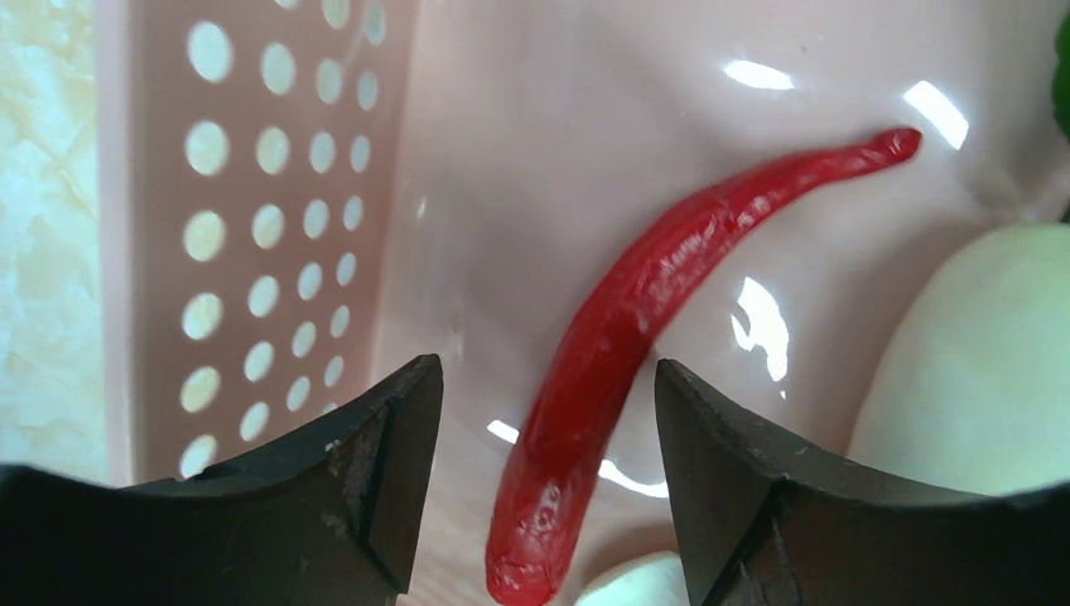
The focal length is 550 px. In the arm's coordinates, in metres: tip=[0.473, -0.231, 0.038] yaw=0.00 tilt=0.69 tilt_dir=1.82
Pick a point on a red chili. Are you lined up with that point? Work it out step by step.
Red chili: at (674, 255)
Going straight down, the gripper lands at: (543, 373)
Error right in the image ~ 0.033 m
Error up in the image ~ 0.033 m
Image right, in the arm's axes = (cos(yaw), sin(yaw)) = (cos(0.00), sin(0.00)) = (1.000, 0.000)
Image up, in the arm's axes = (-sin(yaw), cos(yaw)) = (0.000, 1.000)
Move = error right * image right + error up * image up = 0.033 * (1.000, 0.000) + 0.033 * (0.000, 1.000) = (0.033, 0.033) m
New position = tip + move = (0.473, -0.231) + (0.033, 0.033) = (0.506, -0.198) m
Length of the move = sqrt(0.033**2 + 0.033**2) = 0.047 m
Lined up (within 0.02 m)? 0.047 >= 0.02, so no
